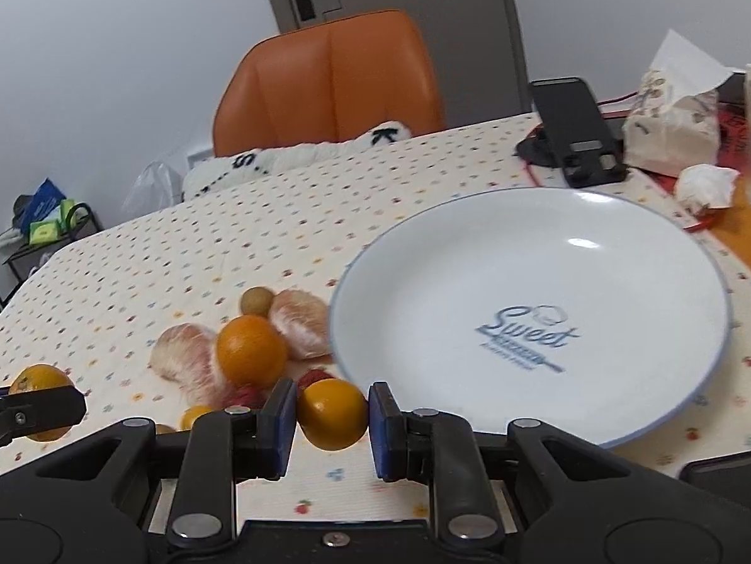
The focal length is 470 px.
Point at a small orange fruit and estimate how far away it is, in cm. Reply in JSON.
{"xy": [250, 346], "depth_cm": 24.3}
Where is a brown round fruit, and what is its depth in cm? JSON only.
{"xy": [257, 301], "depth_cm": 30.7}
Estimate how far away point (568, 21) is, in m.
1.15
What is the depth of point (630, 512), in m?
0.05
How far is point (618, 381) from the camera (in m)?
0.19
